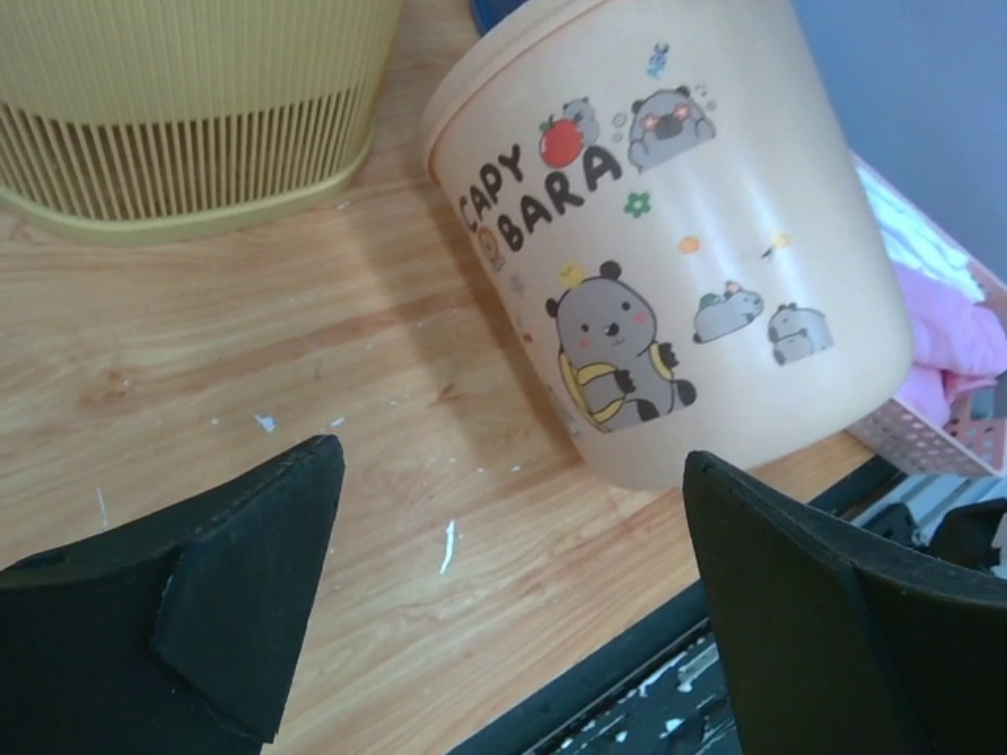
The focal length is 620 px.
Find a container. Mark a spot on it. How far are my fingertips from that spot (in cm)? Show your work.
Where the fingertips would meet: at (510, 459), depth: about 14.9 cm
Container: at (641, 164), depth: about 28.1 cm
Ahead = object depth - fingertip depth = 28.1 - 14.9 = 13.2 cm
Right of the fingertips: about 5.9 cm
Down from the fingertips: about -11.9 cm
Total distance = sqrt(ahead^2 + right^2 + down^2) = sqrt(13.2^2 + 5.9^2 + (-11.9)^2) = 18.7 cm
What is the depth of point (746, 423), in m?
0.292
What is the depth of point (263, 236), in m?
0.396
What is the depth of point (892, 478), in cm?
59.7
